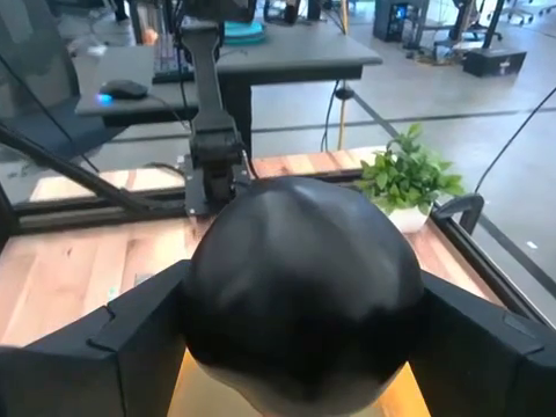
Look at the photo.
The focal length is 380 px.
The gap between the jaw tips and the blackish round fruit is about 3.5cm.
